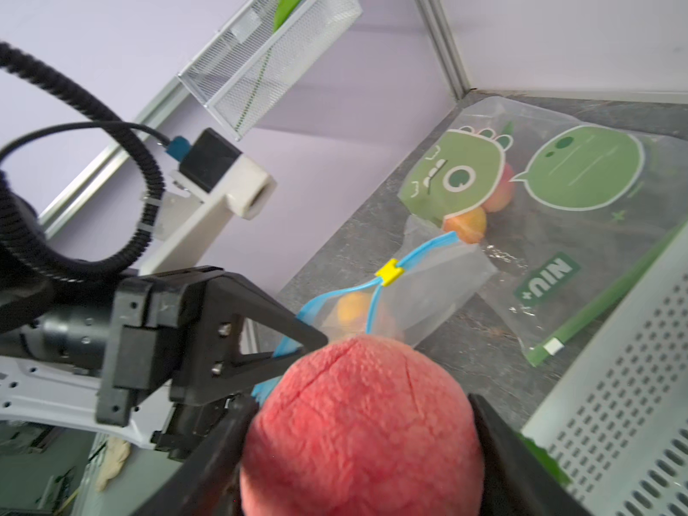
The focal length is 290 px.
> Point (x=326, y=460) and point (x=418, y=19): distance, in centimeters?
approx 76.8cm
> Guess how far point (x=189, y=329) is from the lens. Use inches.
About 6.1in from the camera.
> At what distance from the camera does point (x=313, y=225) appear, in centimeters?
Looks like 70.0cm.
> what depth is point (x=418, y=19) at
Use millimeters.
605mm or so.
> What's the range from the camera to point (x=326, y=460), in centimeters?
Roughly 7.1cm from the viewpoint.
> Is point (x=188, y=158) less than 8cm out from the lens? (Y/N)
N
